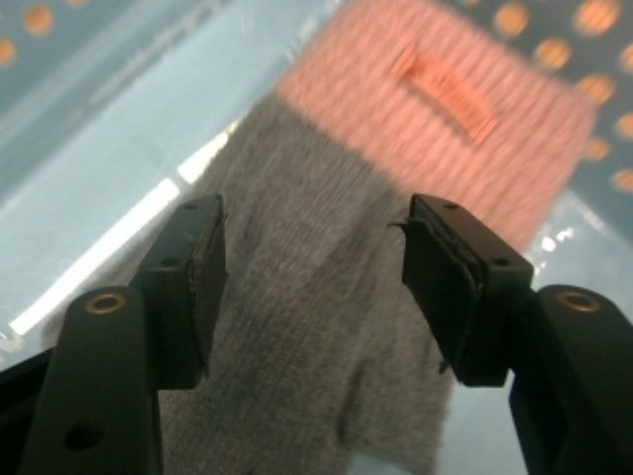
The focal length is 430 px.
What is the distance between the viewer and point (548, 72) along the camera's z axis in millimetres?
129

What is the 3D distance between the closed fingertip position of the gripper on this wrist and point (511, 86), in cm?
7.6

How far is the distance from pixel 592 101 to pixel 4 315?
191 mm

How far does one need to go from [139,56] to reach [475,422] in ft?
0.57

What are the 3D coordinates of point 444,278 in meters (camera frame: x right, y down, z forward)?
(0.025, 0.008, 0.086)

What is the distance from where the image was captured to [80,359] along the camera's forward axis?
5.7 centimetres

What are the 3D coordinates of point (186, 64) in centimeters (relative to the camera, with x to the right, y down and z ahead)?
(-4.8, -6.4, 15.5)

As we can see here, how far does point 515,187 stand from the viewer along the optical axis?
0.12 metres

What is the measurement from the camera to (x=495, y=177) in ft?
0.41

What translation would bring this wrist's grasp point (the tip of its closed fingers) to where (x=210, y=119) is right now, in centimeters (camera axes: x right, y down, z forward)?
(-3.6, -3.8, 4.4)

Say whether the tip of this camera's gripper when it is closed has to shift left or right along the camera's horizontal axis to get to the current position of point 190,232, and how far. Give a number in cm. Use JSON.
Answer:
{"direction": "left", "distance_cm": 2.3}

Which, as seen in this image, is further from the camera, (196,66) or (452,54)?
(196,66)

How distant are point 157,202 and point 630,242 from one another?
165 mm

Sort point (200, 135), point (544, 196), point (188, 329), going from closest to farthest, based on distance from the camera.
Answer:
point (188, 329) < point (544, 196) < point (200, 135)

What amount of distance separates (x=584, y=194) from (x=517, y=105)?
0.05 m

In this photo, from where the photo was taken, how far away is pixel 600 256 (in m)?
0.16

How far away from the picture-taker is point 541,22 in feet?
0.40

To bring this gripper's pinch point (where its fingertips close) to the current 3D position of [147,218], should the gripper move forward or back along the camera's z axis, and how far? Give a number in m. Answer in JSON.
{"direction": "forward", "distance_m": 0.035}

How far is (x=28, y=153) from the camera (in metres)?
0.14

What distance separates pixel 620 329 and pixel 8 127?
0.17 metres

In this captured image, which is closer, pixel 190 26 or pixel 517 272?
pixel 517 272

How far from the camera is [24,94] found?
13.8 centimetres

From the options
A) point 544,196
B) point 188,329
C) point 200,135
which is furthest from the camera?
point 200,135

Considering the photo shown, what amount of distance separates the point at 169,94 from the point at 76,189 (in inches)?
1.84

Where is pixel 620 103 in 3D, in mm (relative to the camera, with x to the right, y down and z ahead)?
(83, -37, 122)

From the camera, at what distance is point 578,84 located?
126 millimetres
